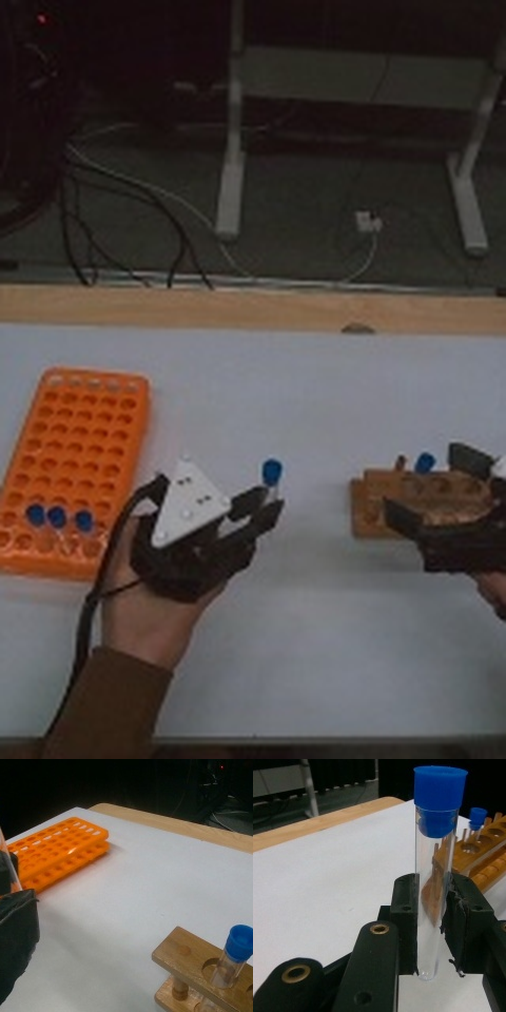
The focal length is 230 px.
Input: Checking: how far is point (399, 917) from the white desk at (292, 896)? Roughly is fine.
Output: about 27 cm
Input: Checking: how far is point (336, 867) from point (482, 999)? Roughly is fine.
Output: about 26 cm
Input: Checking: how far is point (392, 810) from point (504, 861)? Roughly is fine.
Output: about 28 cm
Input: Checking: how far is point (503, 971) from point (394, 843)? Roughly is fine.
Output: about 37 cm
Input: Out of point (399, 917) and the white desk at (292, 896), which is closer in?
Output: point (399, 917)
